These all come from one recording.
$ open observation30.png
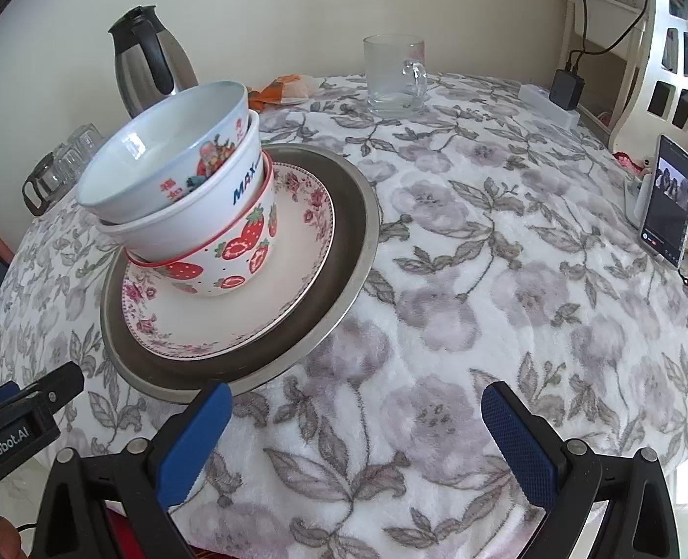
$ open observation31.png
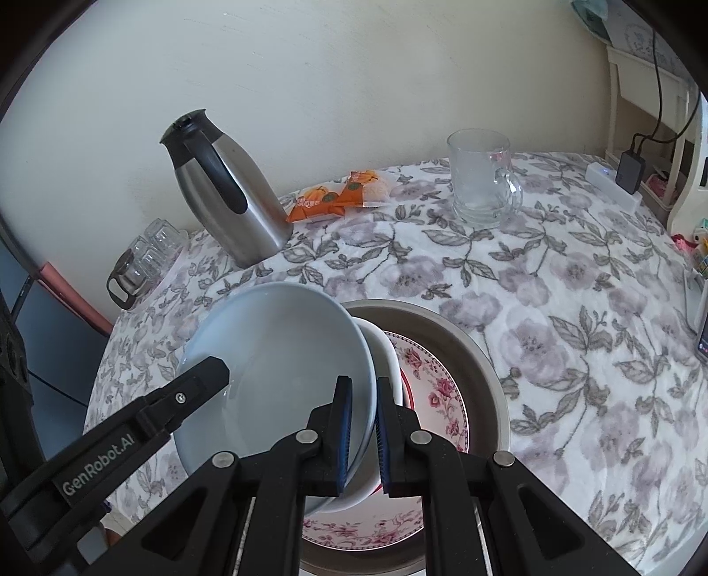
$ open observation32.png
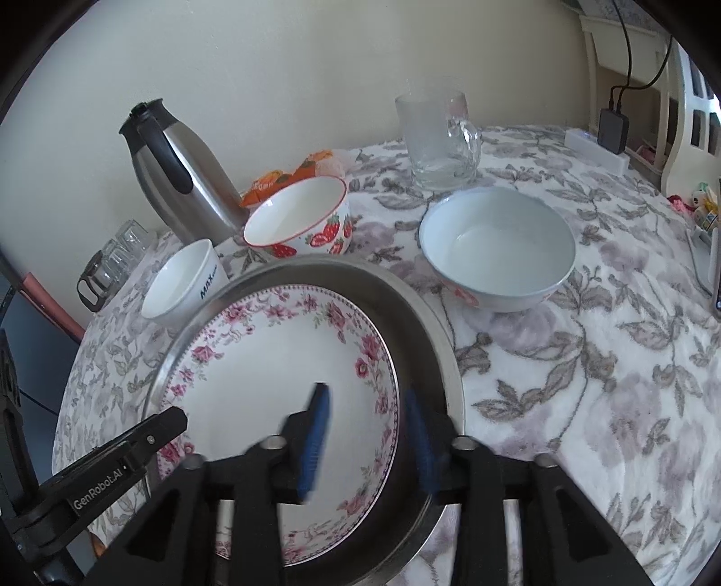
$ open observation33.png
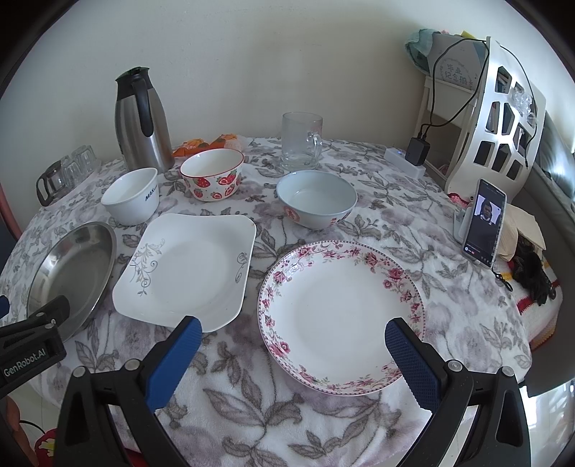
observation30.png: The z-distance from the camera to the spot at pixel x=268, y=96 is 41 cm.
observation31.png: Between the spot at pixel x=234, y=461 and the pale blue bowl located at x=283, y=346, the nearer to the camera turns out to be the spot at pixel x=234, y=461.
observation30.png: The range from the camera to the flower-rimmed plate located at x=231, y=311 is 20 cm.
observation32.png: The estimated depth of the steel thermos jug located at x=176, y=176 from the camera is 25 cm.
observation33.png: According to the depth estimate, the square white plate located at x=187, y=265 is 26 cm from the camera.
